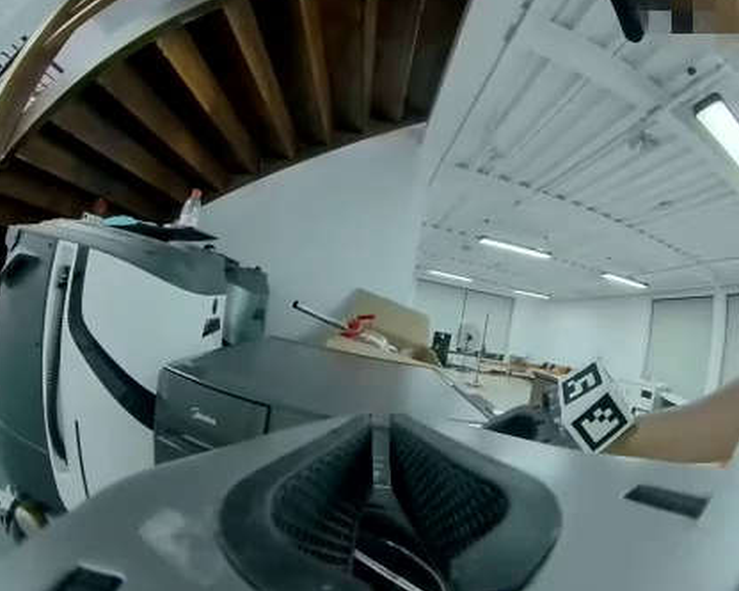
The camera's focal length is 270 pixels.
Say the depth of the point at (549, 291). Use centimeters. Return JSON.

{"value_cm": 457}

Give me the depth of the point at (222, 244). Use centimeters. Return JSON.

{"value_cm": 171}

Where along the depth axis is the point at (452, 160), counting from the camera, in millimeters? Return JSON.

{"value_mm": 2400}

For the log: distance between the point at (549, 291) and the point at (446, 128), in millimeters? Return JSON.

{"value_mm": 4194}

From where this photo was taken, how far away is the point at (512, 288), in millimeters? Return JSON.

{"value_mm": 4413}

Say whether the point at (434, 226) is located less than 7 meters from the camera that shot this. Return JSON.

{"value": true}

